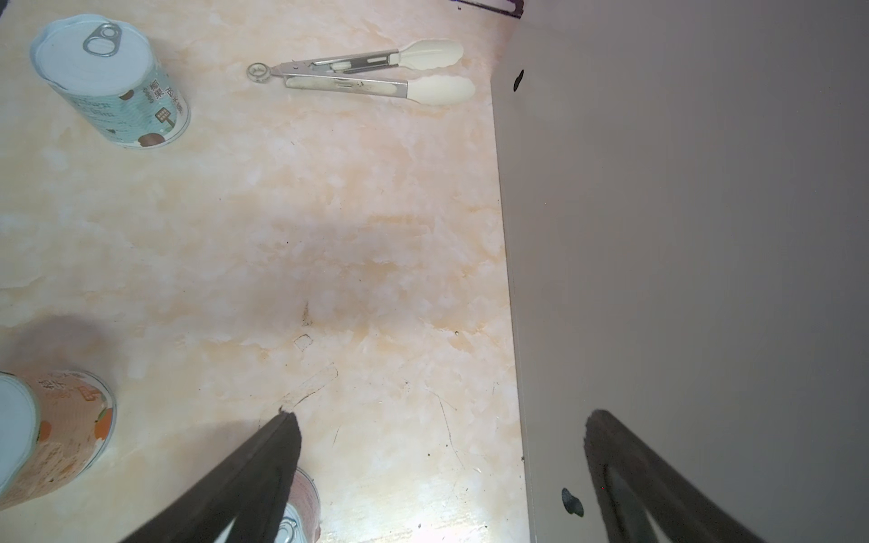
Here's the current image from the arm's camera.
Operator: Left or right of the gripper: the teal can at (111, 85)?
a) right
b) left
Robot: b) left
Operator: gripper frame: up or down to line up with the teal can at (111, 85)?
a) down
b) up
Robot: b) up
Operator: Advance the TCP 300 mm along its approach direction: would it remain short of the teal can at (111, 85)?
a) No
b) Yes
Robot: a) No
